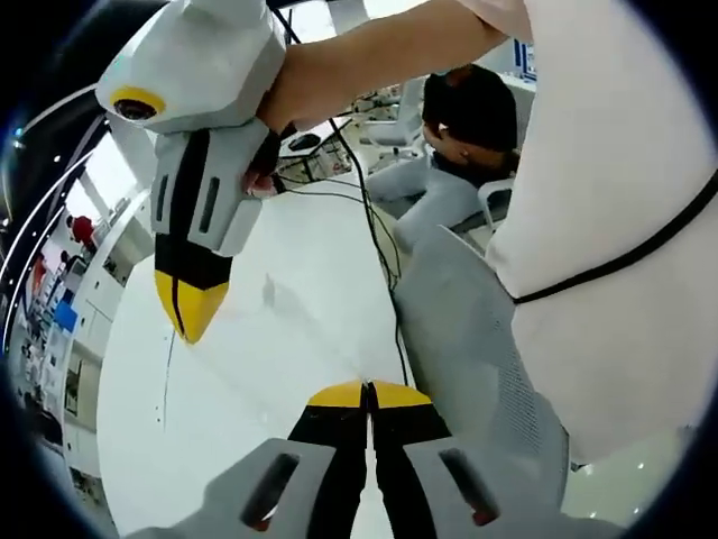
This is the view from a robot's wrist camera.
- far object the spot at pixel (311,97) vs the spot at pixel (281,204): spot at pixel (281,204)
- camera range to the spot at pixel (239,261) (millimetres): 582
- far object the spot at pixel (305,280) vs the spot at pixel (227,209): spot at pixel (305,280)
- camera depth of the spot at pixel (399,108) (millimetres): 1486
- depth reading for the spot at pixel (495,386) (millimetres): 213
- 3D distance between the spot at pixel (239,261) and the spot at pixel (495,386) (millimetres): 629
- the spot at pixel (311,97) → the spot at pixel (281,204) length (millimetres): 661
